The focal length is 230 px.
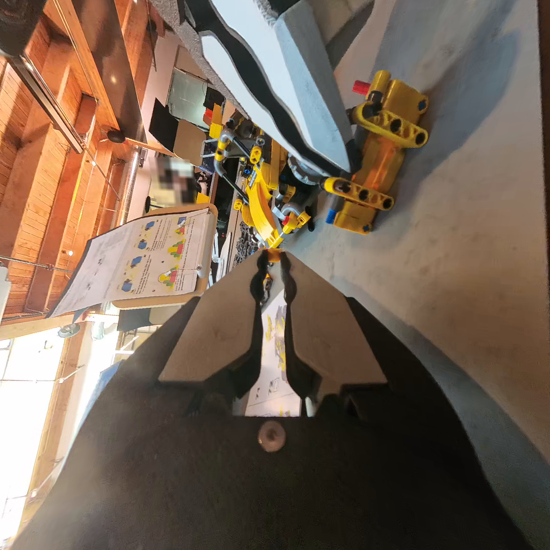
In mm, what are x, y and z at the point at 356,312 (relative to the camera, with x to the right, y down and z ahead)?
(31, 14, 88)

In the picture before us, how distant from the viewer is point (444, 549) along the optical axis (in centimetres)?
3.7

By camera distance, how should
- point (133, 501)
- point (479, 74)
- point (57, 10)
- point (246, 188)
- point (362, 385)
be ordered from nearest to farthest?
point (133, 501) < point (362, 385) < point (479, 74) < point (246, 188) < point (57, 10)

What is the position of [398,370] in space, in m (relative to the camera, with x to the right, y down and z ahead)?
(0.036, 0.028, 0.068)

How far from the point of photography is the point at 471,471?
48 millimetres

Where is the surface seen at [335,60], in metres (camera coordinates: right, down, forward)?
(0.026, -0.093, 0.100)

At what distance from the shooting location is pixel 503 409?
0.233 feet

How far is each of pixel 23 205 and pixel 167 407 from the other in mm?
5220

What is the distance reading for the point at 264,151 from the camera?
8.08 inches

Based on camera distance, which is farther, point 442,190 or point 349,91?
point 349,91

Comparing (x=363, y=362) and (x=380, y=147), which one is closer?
(x=363, y=362)

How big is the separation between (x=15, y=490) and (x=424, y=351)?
7447mm

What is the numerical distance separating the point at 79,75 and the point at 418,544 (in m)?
7.05

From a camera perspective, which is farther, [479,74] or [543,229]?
[479,74]

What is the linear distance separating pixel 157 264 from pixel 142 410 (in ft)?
1.96

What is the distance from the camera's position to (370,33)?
176mm

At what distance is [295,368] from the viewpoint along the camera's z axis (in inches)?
2.82

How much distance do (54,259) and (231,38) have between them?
20.173 ft

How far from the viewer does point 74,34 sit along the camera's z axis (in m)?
3.70

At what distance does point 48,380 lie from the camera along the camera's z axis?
16.019 feet

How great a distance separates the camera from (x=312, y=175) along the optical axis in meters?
0.18

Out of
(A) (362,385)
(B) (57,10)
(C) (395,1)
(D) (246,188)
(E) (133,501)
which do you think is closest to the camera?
(E) (133,501)

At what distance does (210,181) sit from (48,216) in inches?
174.62
